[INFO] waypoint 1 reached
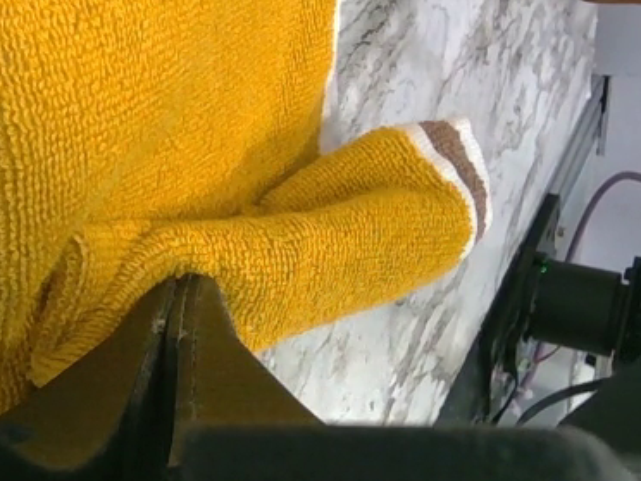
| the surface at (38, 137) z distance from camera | 10.2 cm |
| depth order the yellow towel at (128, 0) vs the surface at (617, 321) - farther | the surface at (617, 321) |
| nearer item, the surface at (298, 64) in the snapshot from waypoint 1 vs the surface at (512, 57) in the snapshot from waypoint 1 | the surface at (298, 64) in the snapshot from waypoint 1 |
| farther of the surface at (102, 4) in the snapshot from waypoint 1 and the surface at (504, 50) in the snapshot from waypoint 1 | the surface at (504, 50) in the snapshot from waypoint 1 |
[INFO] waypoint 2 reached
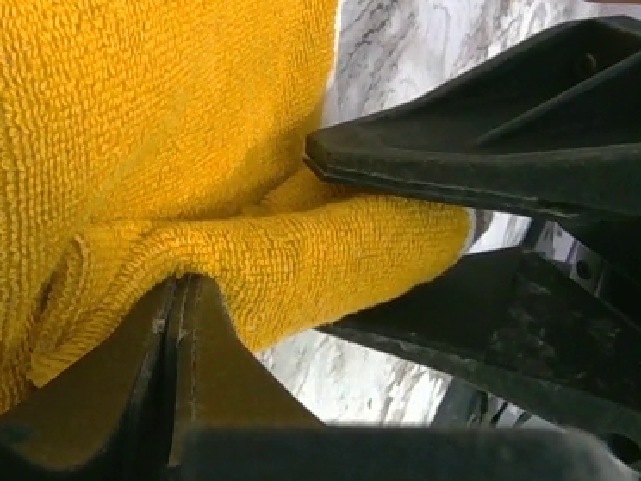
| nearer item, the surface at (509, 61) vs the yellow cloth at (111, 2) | the yellow cloth at (111, 2) |
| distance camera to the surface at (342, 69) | 23.7 cm |
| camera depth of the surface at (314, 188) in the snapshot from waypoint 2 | 18.6 cm |
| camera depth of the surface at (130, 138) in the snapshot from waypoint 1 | 12.0 cm |
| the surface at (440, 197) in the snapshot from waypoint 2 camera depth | 16.6 cm |
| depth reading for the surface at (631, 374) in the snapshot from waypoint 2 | 18.0 cm |
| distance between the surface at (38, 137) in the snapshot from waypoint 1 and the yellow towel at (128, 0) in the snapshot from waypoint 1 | 2.9 cm |
